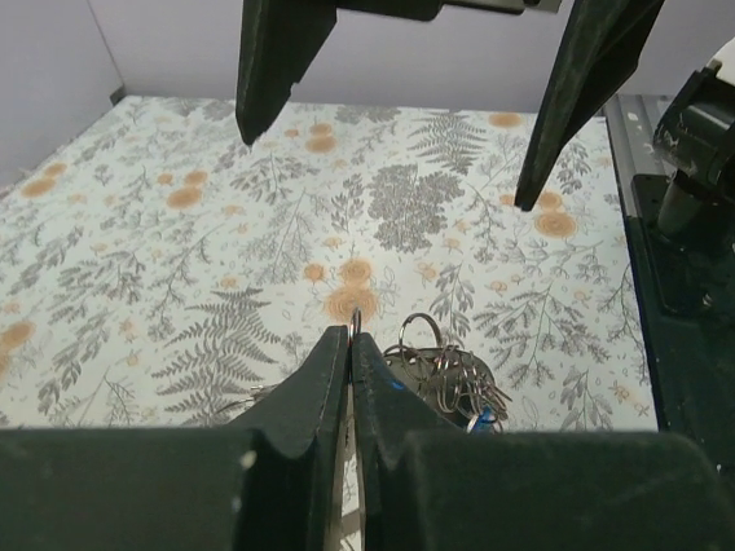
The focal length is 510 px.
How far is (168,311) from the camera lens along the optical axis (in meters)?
0.451

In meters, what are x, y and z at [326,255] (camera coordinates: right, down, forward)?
(-0.040, -0.019, 0.493)

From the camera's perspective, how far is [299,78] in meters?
0.172

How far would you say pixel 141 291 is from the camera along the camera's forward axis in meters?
0.472

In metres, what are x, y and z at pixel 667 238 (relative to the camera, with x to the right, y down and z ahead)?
(0.273, -0.034, 0.465)

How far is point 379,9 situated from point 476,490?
192 mm

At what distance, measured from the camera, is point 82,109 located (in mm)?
754

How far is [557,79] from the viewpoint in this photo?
12.5cm

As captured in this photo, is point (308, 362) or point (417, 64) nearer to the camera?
point (308, 362)

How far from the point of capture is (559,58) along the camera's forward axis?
0.125 metres

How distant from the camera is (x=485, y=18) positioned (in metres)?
0.638

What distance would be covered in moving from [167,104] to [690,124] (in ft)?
2.244

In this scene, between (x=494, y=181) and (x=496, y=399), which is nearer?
(x=496, y=399)

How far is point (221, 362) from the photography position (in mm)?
407

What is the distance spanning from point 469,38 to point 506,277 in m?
0.370

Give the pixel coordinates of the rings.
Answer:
(449, 371)

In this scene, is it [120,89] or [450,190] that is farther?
[120,89]

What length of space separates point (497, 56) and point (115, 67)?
1.969 feet
